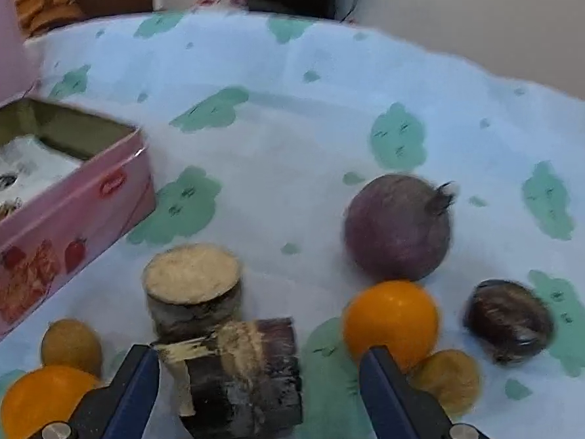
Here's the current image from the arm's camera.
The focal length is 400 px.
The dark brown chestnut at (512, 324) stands 24 millimetres high.
